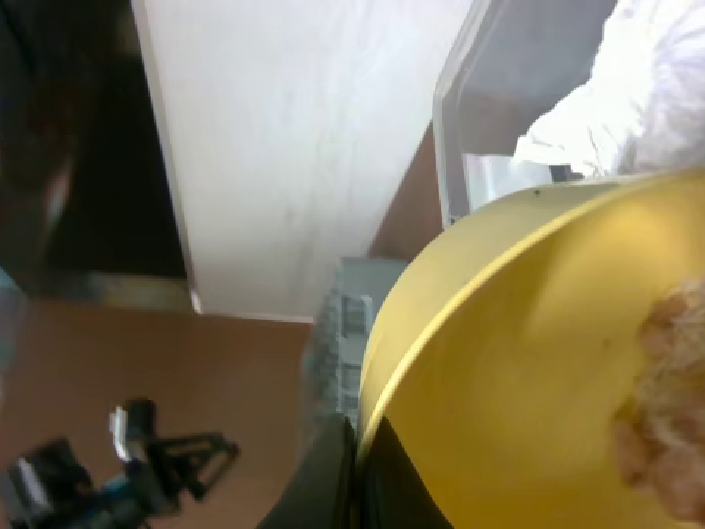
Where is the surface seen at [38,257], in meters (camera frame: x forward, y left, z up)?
(1.052, 0.694, 0.015)

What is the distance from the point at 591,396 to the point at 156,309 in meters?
1.266

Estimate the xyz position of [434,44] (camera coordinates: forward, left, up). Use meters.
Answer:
(0.562, -0.097, 0.261)

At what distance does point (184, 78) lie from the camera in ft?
1.980

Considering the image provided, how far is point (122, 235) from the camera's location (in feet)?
3.165

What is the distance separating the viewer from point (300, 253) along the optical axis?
100.3cm

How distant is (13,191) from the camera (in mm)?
857

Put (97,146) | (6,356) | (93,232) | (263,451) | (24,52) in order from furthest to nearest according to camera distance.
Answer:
1. (6,356)
2. (263,451)
3. (93,232)
4. (97,146)
5. (24,52)

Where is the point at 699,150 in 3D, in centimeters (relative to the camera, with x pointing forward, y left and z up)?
(19.1, -14.2, 4.6)

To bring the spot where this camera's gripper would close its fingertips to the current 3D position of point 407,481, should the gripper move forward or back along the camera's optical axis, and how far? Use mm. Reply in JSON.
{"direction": "back", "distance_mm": 29}

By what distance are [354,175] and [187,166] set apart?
0.874 ft

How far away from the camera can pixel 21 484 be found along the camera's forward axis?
19.40 inches

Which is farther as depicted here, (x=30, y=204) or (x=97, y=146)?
(x=30, y=204)

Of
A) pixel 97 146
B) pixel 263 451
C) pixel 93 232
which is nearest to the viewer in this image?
pixel 97 146

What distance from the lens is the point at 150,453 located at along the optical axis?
1.670 feet

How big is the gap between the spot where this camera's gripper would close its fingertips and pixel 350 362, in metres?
0.541

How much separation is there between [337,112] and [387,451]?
628 millimetres

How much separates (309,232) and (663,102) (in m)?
0.763

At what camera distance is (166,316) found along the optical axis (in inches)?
49.47

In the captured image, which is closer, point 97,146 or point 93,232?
point 97,146

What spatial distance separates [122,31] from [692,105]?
602 mm

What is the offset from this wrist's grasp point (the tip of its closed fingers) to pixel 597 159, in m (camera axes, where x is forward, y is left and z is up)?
(0.186, -0.145, 0.097)

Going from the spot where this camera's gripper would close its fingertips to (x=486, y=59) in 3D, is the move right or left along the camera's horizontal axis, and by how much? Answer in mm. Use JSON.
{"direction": "right", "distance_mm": 88}

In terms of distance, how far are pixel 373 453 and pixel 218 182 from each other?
2.519 ft

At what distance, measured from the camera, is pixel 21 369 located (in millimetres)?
1169

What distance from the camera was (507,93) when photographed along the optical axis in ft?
1.098
